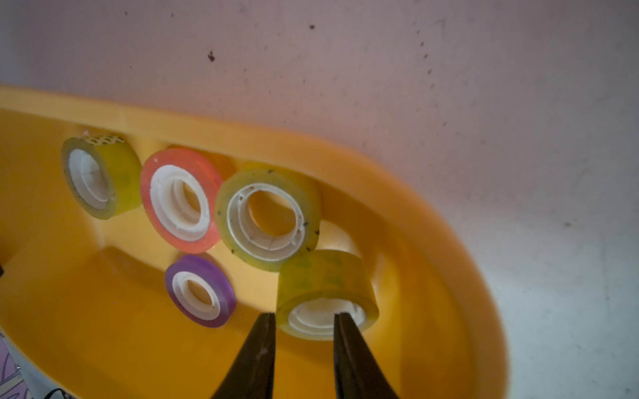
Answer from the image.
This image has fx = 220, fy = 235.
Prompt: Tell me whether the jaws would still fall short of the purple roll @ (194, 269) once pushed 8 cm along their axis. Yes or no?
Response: no

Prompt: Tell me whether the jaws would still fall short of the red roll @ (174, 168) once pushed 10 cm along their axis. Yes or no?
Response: no

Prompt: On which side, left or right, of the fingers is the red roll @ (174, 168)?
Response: From what I can see, left.

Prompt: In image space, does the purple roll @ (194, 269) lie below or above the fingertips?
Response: The purple roll @ (194, 269) appears above the fingertips in the 2D image.

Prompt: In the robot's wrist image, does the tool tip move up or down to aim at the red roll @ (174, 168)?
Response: Move up in the image.

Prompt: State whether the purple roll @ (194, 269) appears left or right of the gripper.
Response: Left for the purple roll @ (194, 269).

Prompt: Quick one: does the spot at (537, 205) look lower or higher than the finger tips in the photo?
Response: In the photo, the spot at (537, 205) appears higher than the finger tips.

